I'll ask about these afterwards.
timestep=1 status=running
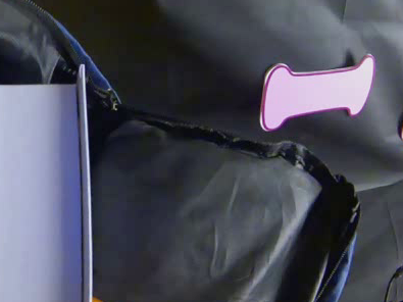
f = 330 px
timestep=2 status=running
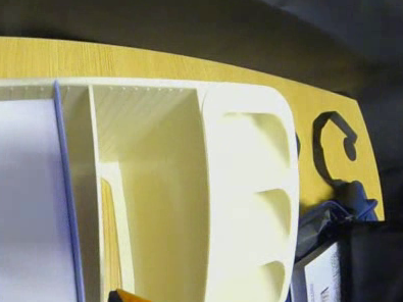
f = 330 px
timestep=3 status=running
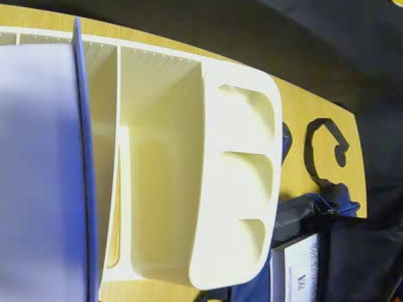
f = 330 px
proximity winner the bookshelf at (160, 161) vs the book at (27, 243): book
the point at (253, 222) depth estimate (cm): 29.0
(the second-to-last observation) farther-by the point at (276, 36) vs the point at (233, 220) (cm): 22.7
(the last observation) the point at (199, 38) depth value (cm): 47.9
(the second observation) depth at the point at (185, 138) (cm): 22.4
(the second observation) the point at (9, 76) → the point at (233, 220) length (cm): 28.1
